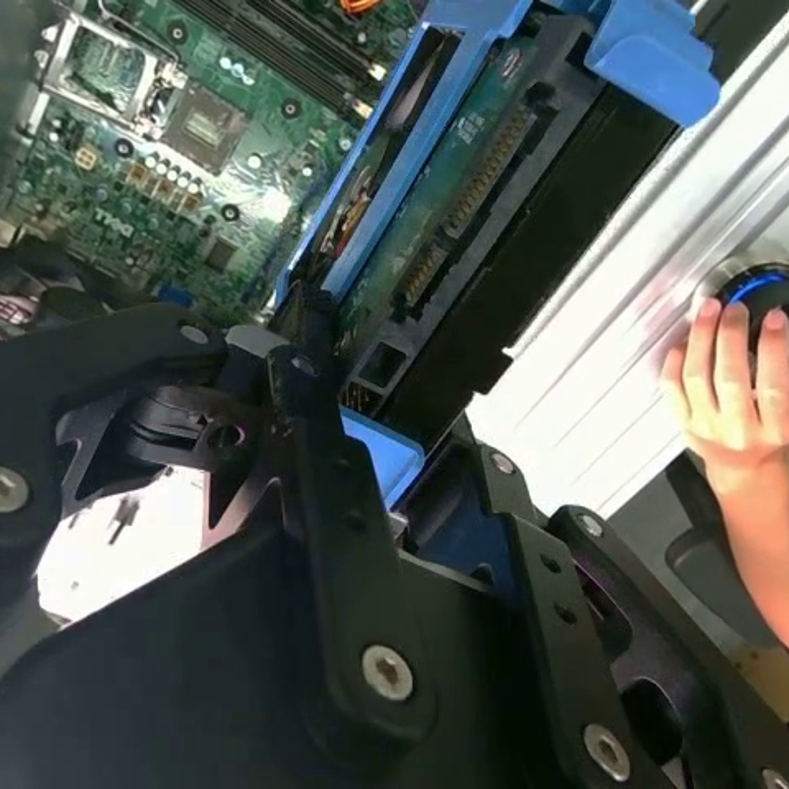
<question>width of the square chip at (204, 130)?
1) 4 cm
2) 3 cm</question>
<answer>1</answer>
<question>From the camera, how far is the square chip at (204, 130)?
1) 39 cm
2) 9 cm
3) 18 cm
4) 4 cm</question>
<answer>1</answer>
